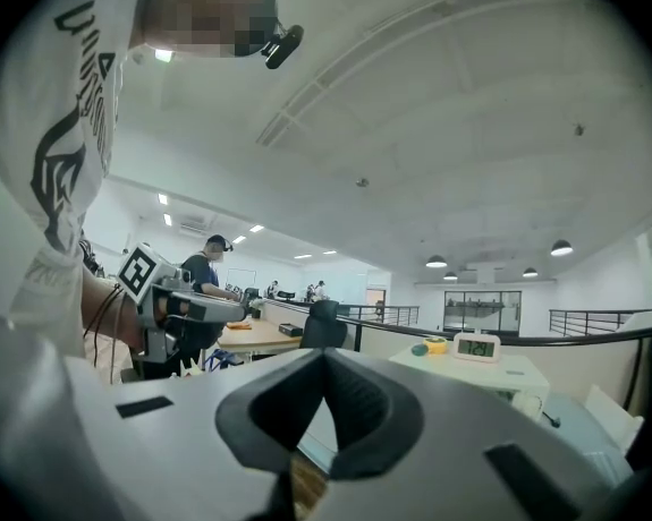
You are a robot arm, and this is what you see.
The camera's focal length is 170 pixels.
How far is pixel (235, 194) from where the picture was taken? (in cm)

around 225 centimeters

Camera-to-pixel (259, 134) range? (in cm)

around 221 centimeters

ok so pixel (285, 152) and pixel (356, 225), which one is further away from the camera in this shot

pixel (356, 225)

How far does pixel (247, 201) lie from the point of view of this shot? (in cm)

around 239 centimeters

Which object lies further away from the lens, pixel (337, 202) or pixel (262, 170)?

pixel (337, 202)

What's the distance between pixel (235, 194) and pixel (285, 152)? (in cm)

around 122 centimeters

